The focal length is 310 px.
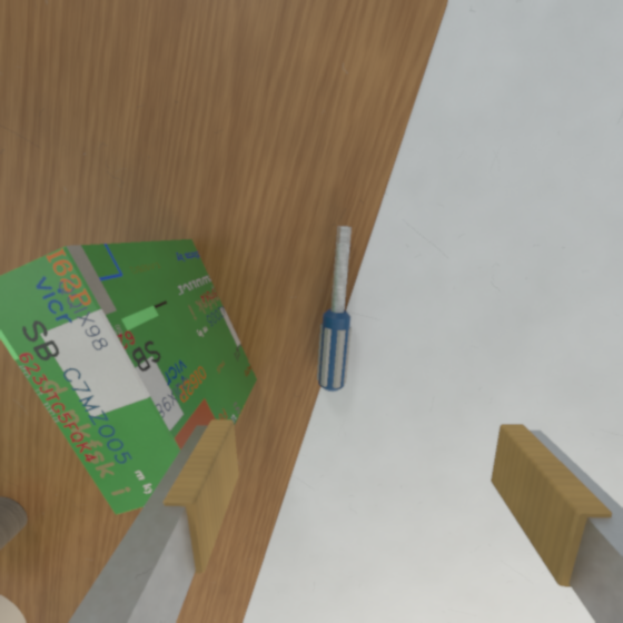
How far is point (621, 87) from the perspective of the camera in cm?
16.6

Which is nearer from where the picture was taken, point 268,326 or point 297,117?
point 297,117

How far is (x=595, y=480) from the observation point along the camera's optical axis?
0.227 meters

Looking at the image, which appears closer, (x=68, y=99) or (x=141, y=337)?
(x=141, y=337)

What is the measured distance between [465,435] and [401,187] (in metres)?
0.179

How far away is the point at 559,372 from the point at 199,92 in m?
0.287

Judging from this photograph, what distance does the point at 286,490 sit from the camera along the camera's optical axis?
0.804 ft

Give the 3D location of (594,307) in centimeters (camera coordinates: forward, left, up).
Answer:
(19.6, -18.0, 0.2)

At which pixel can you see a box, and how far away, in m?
(125, 355), 0.113 m

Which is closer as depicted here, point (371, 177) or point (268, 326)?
point (371, 177)

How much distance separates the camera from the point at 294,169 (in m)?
0.185

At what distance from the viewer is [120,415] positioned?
0.390 feet

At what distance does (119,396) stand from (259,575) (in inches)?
10.00

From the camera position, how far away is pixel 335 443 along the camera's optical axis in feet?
0.763

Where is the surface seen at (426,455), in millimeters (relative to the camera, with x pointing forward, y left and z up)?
(230, -86, -108)

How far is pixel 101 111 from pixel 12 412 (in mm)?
234

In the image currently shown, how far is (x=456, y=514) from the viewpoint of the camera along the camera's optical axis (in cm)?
24.2

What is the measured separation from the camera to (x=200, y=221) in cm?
19.6

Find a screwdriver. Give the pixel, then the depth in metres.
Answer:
[336,323], 0.188 metres
